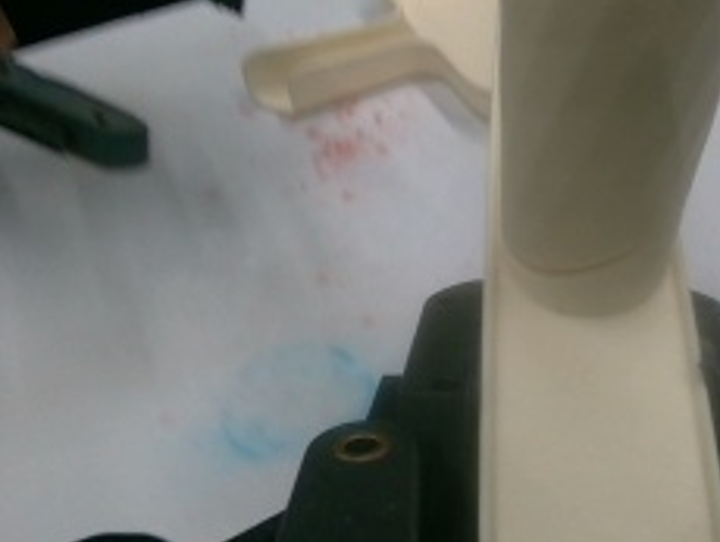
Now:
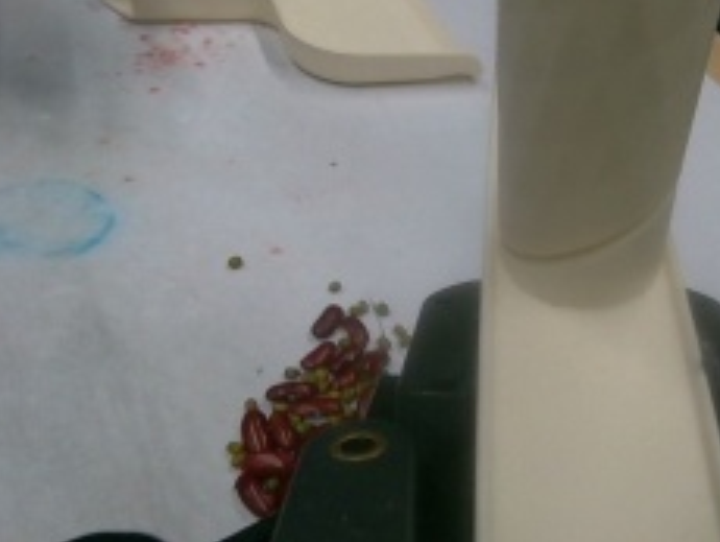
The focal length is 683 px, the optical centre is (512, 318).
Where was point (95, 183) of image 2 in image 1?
[334, 337]
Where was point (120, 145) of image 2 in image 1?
[341, 279]
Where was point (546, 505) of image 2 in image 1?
moved
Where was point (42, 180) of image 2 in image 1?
[278, 348]
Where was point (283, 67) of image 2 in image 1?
[470, 126]
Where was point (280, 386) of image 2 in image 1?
out of view
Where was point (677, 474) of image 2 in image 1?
moved
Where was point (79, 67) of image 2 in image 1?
[262, 189]
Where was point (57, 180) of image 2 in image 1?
[294, 343]
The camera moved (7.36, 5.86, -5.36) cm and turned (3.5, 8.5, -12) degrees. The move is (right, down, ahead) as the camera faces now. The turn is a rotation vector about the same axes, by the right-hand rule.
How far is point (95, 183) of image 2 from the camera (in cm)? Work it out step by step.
In image 1: (334, 337)
Lens distortion: small
Without the rotation = (334, 337) rotated by (-3.5, -8.5, 12) degrees = (216, 330)
Shift in y = 330 − 183 = 147 px
Pixels from centre = 330 − 318 = 12 px
Depth = (focal length × move down − pixels from centre × move ahead) ÷ shift = (683 × 5.86 − 12 × (-5.36)) ÷ 147 = (4002.38 − (-64.32)) ÷ 147 = 4066.7 ÷ 147 = 27.7 cm
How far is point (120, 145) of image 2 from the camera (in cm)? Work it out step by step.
In image 1: (341, 279)
Lens distortion: small
Without the rotation = (341, 279) rotated by (-3.5, -8.5, 12) degrees = (238, 272)
Shift in y = 272 − 145 = 127 px
Pixels from centre = 272 − 318 = -46 px
Depth = (focal length × move down − pixels from centre × move ahead) ÷ shift = (683 × 5.86 − (-46) × (-5.36)) ÷ 127 = (4002.38 − 246.56) ÷ 127 = 3755.82 ÷ 127 = 29.6 cm
